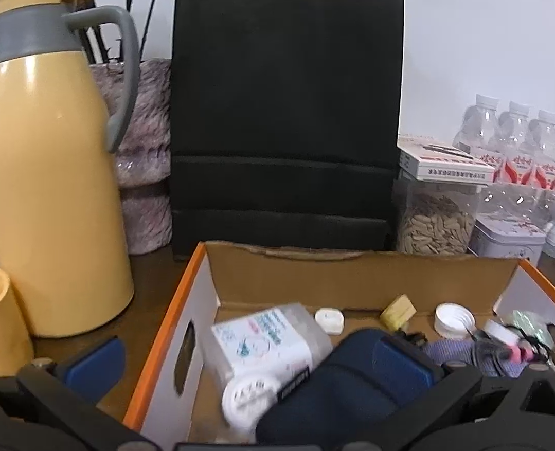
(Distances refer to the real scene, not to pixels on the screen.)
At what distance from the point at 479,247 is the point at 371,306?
0.673 feet

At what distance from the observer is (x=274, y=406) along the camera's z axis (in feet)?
0.628

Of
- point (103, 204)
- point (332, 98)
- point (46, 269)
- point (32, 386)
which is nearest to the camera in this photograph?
point (32, 386)

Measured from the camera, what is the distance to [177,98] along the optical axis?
1.282 ft

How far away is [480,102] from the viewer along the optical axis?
46.1 centimetres

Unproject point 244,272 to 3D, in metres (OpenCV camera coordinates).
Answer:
(-0.030, 0.042, 0.344)

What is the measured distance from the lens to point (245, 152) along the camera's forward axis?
0.414 metres

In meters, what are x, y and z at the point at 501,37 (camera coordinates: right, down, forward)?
(0.337, -0.283, 0.446)

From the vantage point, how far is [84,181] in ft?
0.918

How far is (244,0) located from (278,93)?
112 mm

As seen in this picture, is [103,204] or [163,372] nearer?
[163,372]

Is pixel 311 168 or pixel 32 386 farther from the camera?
pixel 311 168

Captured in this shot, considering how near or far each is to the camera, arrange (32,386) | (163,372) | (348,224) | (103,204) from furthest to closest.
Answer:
1. (348,224)
2. (103,204)
3. (163,372)
4. (32,386)

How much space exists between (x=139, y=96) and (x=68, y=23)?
0.451 feet

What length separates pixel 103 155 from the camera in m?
0.292

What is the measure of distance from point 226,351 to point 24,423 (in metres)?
0.196

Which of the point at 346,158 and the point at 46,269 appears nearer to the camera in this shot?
the point at 46,269

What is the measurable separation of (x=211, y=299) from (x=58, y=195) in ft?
0.523

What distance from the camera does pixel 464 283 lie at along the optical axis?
34.5 cm

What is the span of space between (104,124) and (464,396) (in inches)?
12.21

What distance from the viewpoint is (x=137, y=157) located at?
1.317 ft

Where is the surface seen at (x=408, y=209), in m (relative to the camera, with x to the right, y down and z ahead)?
(0.152, -0.020, 0.426)

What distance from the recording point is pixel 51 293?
28.1cm
